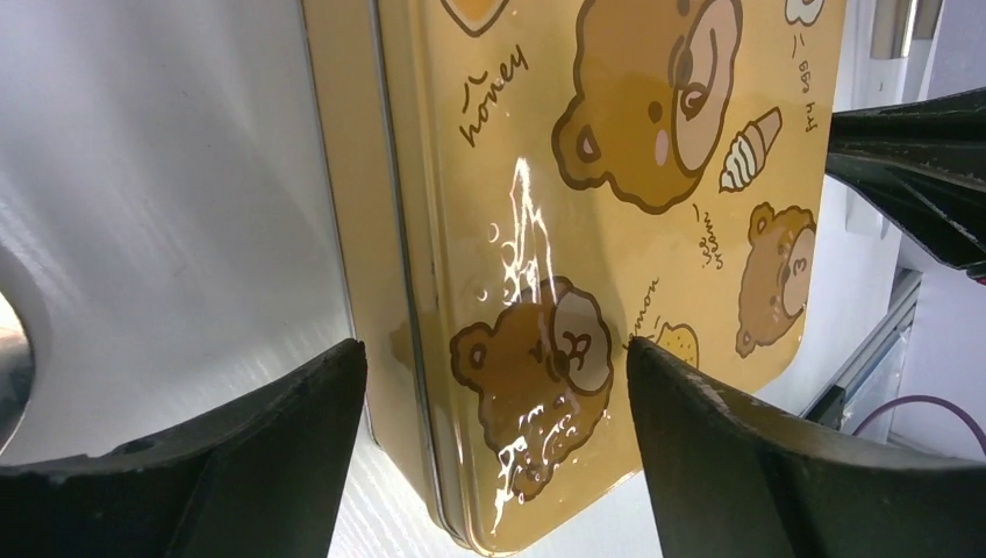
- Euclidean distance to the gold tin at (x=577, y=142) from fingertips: 6.2 cm.
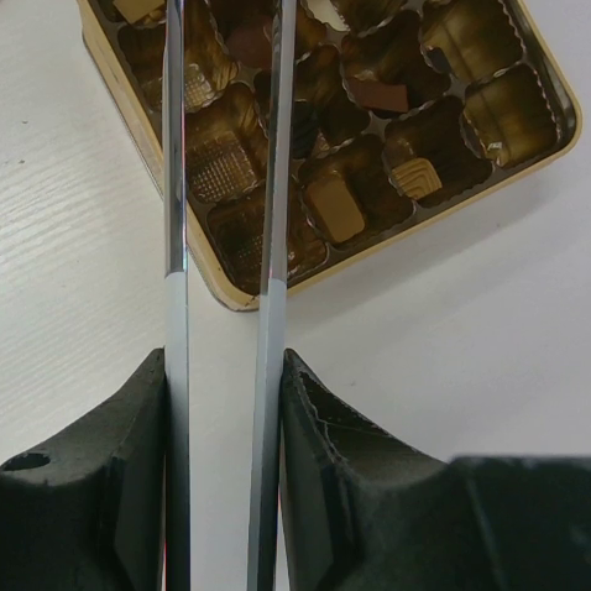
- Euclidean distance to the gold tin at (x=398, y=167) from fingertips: 15.5 cm.
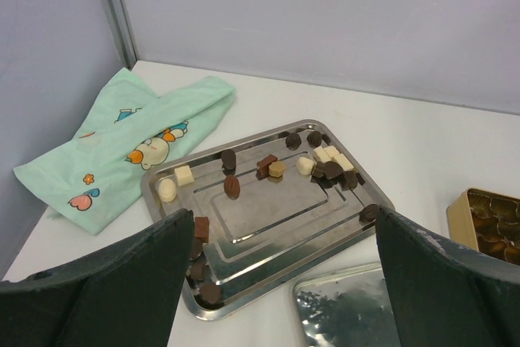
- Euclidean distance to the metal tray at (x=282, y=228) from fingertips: 32.7 cm.
